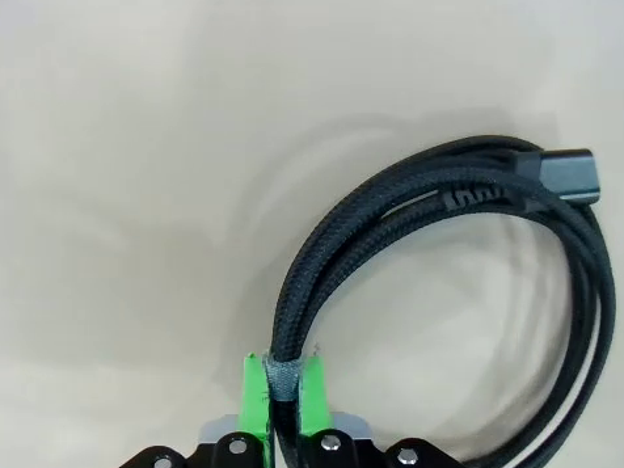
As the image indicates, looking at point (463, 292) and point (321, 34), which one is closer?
point (321, 34)

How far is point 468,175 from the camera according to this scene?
0.139m

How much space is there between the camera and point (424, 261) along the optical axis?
6.45 inches

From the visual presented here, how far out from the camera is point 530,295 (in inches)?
6.83

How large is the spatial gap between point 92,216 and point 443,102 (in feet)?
0.405

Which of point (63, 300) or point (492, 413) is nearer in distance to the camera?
point (63, 300)

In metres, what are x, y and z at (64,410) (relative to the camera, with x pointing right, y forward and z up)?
(-0.094, 0.155, -0.067)

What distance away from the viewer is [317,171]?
152 mm

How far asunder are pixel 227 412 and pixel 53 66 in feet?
0.449

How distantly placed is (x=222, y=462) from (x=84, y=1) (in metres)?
0.143

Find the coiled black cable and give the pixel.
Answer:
(458, 296)

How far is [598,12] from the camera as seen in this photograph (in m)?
0.155

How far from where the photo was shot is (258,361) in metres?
0.141

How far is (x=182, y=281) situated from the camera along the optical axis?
6.03 inches

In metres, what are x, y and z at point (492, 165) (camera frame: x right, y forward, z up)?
(0.058, 0.144, 0.022)

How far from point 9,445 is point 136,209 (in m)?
0.117

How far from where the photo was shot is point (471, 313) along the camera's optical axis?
0.171 meters
